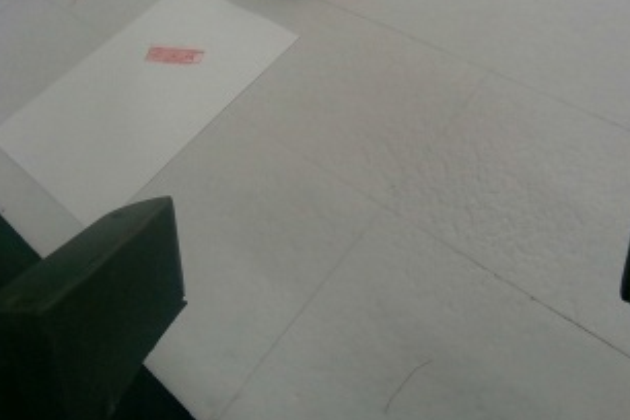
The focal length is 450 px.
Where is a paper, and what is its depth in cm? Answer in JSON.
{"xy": [95, 136], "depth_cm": 23.4}
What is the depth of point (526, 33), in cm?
23.5
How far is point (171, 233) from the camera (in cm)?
9.0
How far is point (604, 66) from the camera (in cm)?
21.8
